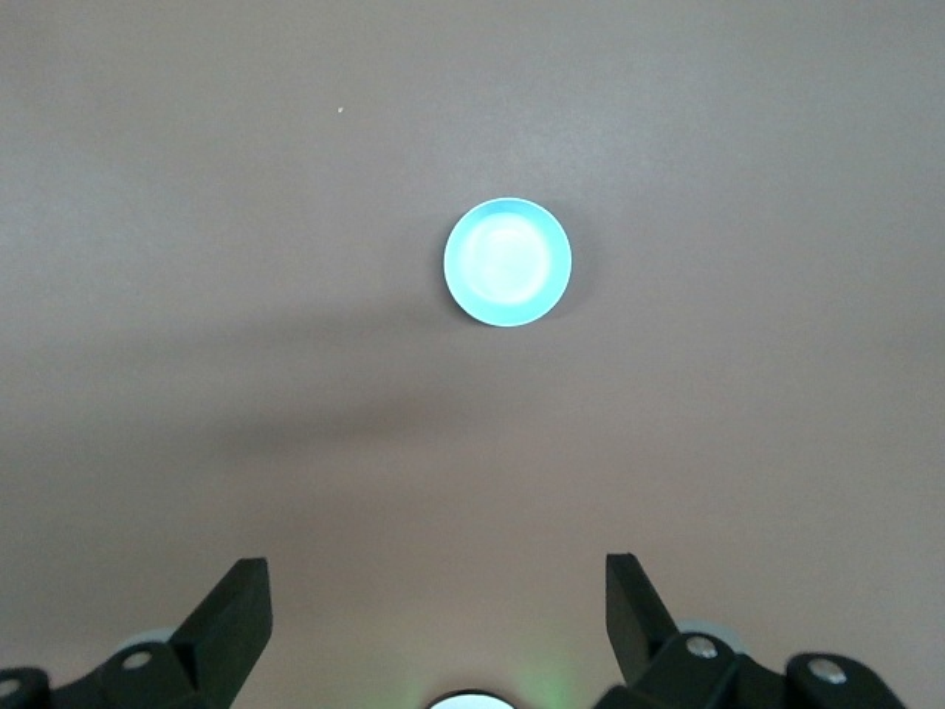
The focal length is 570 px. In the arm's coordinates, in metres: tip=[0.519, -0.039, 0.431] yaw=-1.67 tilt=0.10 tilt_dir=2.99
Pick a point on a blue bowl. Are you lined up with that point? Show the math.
Blue bowl: pixel (507, 259)
Going straight down, the gripper lands at: (463, 323)
Error right in the image ≈ 0.045 m
Error up in the image ≈ 0.066 m
Image right, in the arm's axes = (cos(yaw), sin(yaw)) = (cos(-1.67), sin(-1.67)) = (-0.099, -0.995)
Image up, in the arm's axes = (-sin(yaw), cos(yaw)) = (0.995, -0.099)
Move = error right × image right + error up × image up = 0.045 × (-0.099, -0.995) + 0.066 × (0.995, -0.099) = (0.061, -0.051) m
Goal = tip + move = (0.519, -0.039) + (0.061, -0.051) = (0.580, -0.090) m
Length of the move = √(0.061² + (-0.051)²) = 0.080 m
Lined up (within 0.02 m)? 0.080 ≥ 0.02, so no
